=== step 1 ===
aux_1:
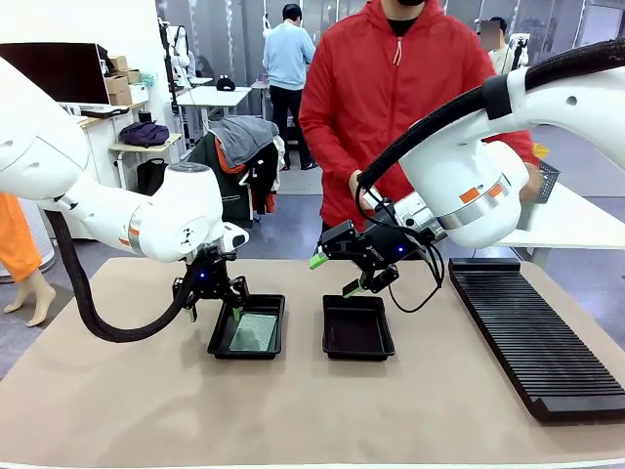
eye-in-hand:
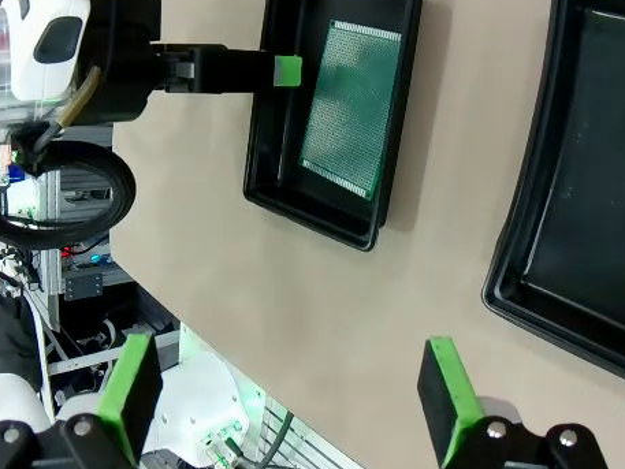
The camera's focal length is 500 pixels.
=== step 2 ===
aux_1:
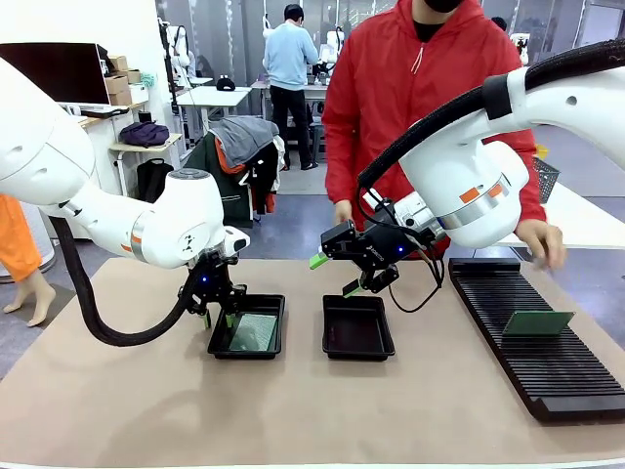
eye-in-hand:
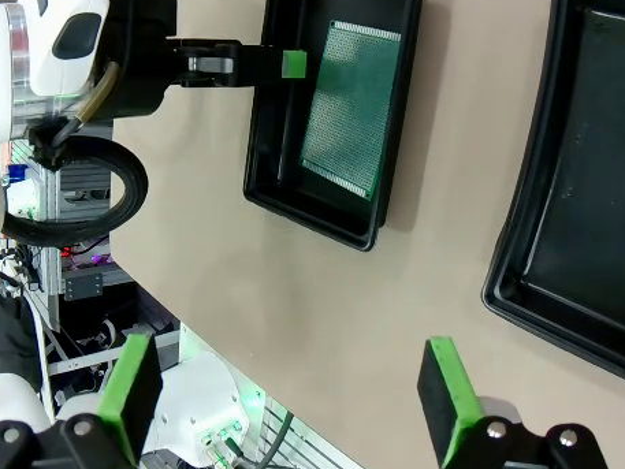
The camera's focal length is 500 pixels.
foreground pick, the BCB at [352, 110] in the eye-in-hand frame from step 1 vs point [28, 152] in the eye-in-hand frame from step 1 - point [28, 152] in the eye-in-hand frame from step 1
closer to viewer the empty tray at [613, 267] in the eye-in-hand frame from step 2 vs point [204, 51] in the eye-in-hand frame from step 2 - the empty tray at [613, 267] in the eye-in-hand frame from step 2
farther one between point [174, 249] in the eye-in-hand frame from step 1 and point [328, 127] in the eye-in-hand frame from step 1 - point [174, 249] in the eye-in-hand frame from step 1
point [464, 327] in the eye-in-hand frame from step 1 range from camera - 31 cm
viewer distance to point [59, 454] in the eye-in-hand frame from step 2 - 9 cm
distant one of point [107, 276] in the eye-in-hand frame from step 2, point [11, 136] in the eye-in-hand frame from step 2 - point [107, 276] in the eye-in-hand frame from step 2
